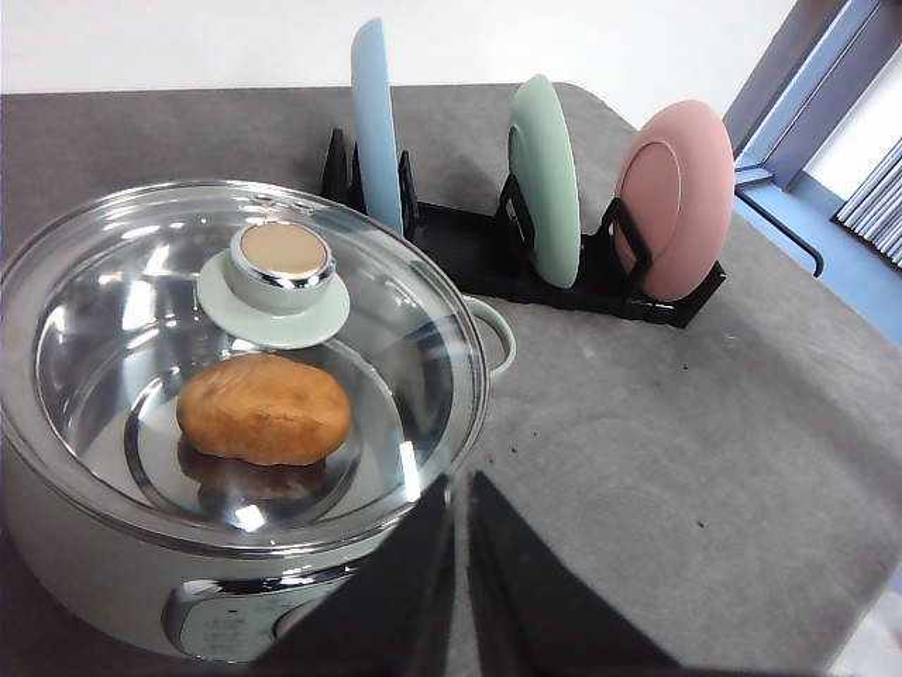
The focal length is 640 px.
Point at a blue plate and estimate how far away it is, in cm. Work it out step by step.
Position in the image: (374, 119)
Endpoints: (354, 130), (393, 126)
Size in pixels = √((393 - 354)² + (130 - 126)²) = 39 px
Actual size ≈ 3.0 cm
Distance from the camera = focal length · actual size / size in pixels = 640 · 3.0 / 39 = 49.2 cm
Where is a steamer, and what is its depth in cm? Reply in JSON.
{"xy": [85, 566], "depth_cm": 27.4}
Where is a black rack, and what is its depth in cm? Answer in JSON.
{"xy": [479, 247], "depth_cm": 68.4}
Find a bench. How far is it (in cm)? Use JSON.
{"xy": [677, 467], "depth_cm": 56.2}
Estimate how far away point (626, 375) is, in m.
0.629
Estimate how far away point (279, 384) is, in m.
0.361
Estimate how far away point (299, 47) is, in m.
0.763
